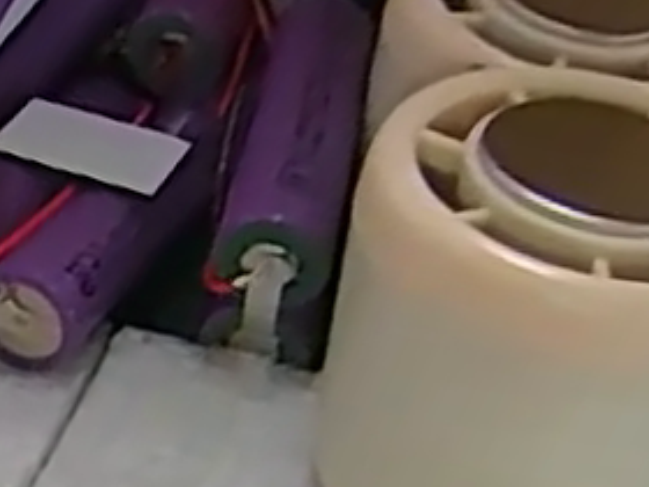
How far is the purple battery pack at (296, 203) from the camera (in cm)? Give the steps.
Endpoints: (324, 0), (255, 352)
Physical span: about 6.1 cm
Span in pixels = sqrt((324 - 255)^2 + (352 - 0)^2) = 359 px
Focal length: about 1510 px
Distance from the camera = focal length * physical span / span in pixels = 1510 * 6.1 / 359 = 25.7 cm
